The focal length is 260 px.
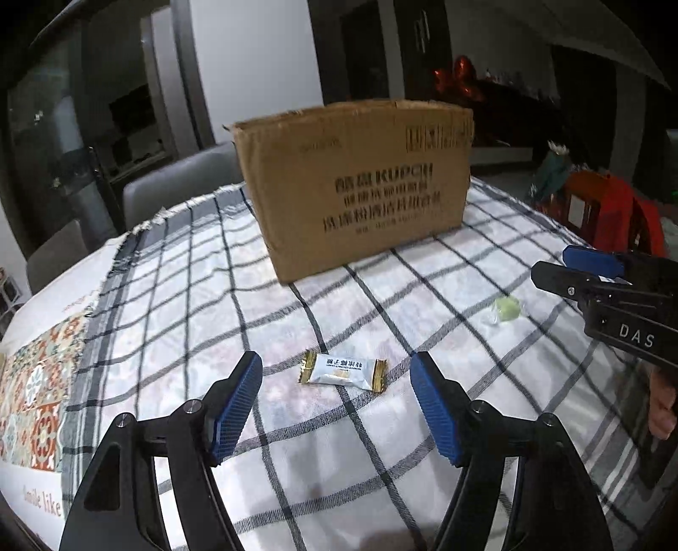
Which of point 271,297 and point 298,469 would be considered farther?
point 271,297

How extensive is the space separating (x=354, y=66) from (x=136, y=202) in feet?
10.450

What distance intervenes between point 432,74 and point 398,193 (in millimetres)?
2631

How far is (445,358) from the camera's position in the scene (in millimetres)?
173

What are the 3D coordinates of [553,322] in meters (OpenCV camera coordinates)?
(0.197, 0.031, 0.174)

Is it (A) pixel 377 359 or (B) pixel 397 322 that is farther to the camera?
(B) pixel 397 322

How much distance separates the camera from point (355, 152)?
190 millimetres

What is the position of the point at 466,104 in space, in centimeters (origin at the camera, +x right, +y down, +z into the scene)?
(133.1, -186.9, 191.1)

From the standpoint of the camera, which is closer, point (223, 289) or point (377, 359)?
point (377, 359)

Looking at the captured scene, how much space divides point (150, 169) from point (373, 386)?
346.7cm

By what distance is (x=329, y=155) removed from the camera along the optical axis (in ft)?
0.606

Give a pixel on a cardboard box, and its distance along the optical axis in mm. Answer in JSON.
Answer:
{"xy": [359, 187], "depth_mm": 212}

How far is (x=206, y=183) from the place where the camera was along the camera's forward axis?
0.571m

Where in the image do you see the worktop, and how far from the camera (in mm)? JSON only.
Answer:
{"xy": [178, 322], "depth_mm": 235}

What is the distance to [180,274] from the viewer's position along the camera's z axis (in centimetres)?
30.2

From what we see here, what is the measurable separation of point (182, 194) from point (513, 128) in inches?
137.92

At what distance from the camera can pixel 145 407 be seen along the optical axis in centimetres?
16.1

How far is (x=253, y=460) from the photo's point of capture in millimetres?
133

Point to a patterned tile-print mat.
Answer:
(38, 382)

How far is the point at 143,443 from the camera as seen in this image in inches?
2.12
